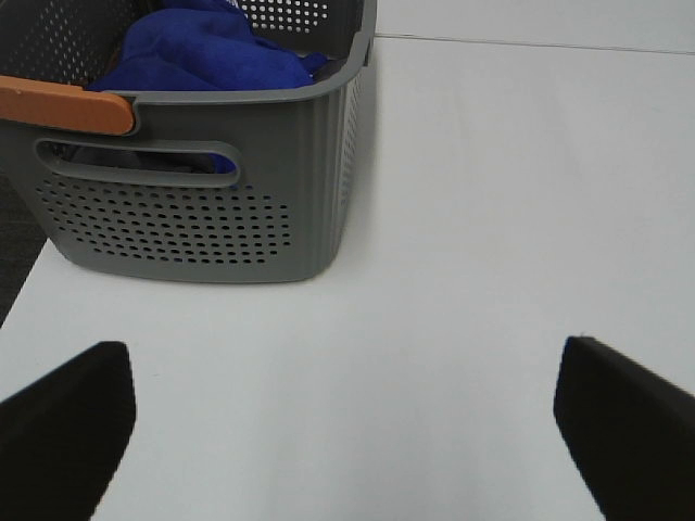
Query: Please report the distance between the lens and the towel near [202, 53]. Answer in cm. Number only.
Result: 47.1
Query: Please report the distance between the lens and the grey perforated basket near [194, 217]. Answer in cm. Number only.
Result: 36.4
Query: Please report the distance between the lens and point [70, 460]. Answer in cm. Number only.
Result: 9.5
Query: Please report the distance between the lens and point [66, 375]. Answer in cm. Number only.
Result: 9.8
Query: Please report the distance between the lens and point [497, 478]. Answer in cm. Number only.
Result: 34.3
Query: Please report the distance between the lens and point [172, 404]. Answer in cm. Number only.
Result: 36.9
